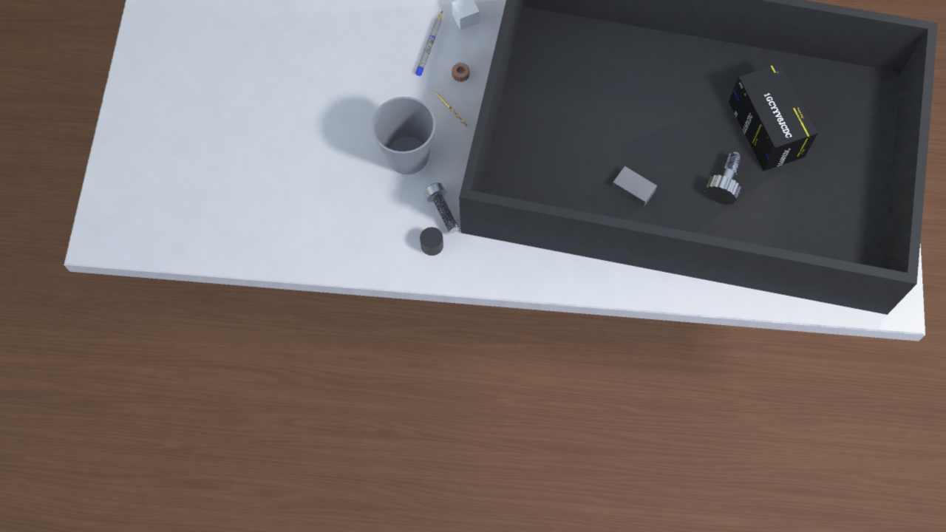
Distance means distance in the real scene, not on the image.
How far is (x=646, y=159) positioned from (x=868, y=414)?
3.277ft

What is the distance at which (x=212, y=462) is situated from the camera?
2.38m

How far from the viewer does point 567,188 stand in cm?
169.7

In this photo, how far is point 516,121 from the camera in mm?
1738

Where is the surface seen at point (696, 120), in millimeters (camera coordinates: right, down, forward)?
(328, -213, 1735)

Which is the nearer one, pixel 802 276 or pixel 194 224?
pixel 802 276

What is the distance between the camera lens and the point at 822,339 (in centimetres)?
246.7

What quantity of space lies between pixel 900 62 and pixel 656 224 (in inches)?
17.51

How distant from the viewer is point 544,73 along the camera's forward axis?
5.799 feet

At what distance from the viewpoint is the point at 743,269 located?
1586 millimetres

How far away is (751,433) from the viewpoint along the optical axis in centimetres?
239.5

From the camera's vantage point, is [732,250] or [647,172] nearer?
[732,250]

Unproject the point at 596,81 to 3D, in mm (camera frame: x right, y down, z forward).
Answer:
(184, -275, 1761)

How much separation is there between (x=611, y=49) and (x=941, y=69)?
1267mm

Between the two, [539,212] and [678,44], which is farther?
[678,44]

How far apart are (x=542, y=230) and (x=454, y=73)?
1.005 feet

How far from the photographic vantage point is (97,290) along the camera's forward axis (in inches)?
99.39
